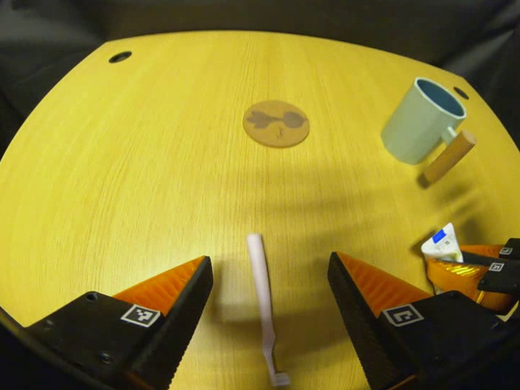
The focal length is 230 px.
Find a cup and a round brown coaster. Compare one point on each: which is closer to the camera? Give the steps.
Cup: pixel (421, 121), depth ≈ 20.6 cm
Round brown coaster: pixel (276, 123), depth ≈ 28.1 cm
Depths: 20.6 < 28.1
Closer: cup
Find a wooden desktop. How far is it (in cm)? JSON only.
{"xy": [136, 167], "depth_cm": 22.7}
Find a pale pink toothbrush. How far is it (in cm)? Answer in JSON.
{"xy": [264, 305], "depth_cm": 14.9}
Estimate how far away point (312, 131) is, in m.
0.284
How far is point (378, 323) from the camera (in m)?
0.066
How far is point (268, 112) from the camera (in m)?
0.293
